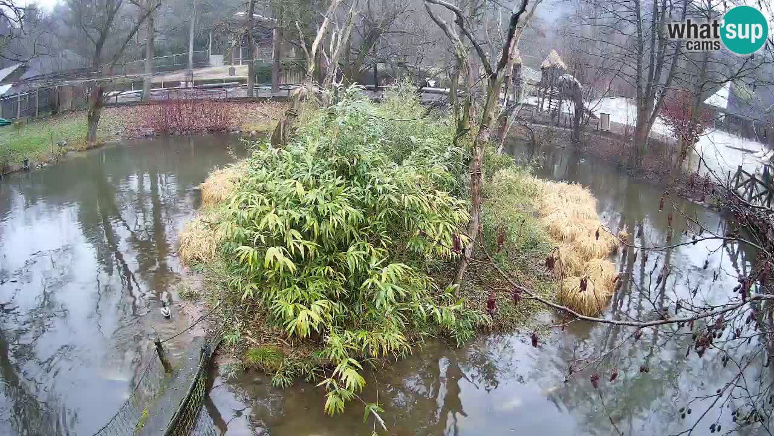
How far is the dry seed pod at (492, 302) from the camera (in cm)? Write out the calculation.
Edge pixels: (491, 290), (491, 315)
True span ≈ 15.1 cm
Span in the image = 315 − 290 = 25 px
Focal length ≈ 590 px
Depth = focal length × true span ÷ span in the image = 590 × 15.1 ÷ 25 = 356.4 cm
